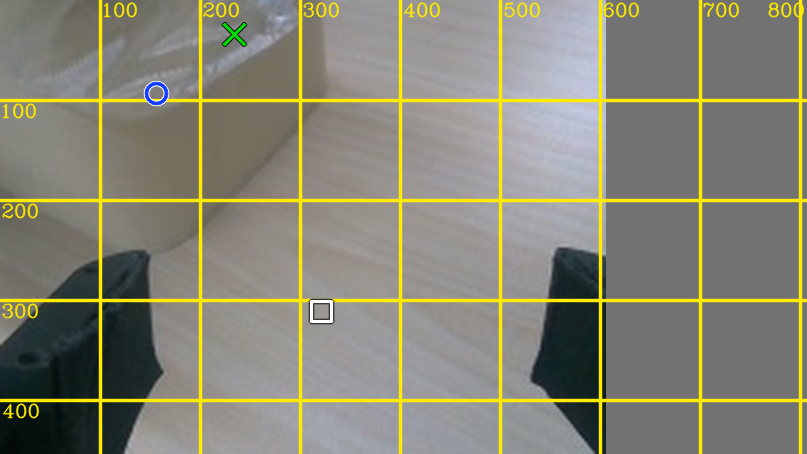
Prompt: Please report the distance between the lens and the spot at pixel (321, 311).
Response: About 21.5 centimetres.

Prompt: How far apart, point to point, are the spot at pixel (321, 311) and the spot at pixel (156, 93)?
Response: Best guess: 9.6 centimetres.

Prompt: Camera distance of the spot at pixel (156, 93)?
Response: Somewhere near 17.2 centimetres.

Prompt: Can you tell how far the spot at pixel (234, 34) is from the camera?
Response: 18.0 centimetres.

